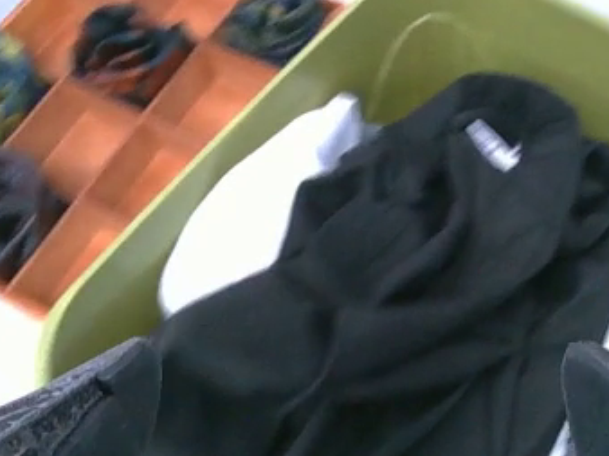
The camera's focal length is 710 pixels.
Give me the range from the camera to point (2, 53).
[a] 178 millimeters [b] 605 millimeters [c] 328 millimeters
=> b
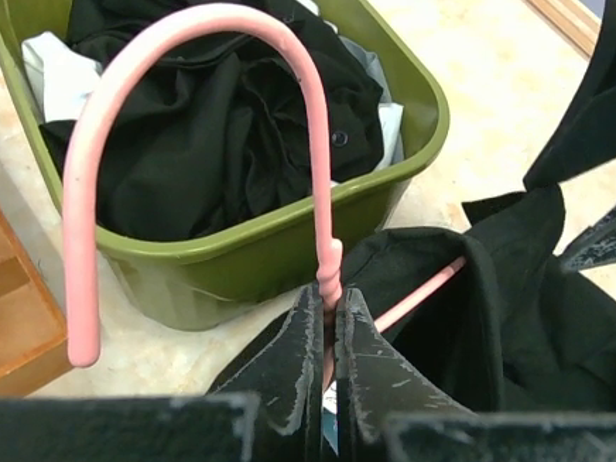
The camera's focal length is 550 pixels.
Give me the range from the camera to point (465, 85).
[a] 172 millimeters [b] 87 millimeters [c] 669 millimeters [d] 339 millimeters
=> c
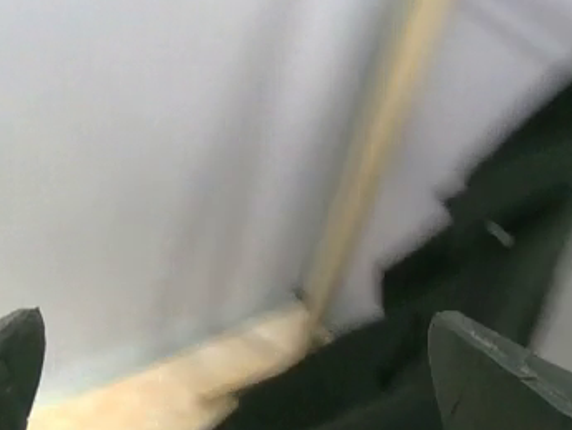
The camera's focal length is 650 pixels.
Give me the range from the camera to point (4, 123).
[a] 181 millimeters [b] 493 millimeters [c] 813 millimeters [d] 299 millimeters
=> b
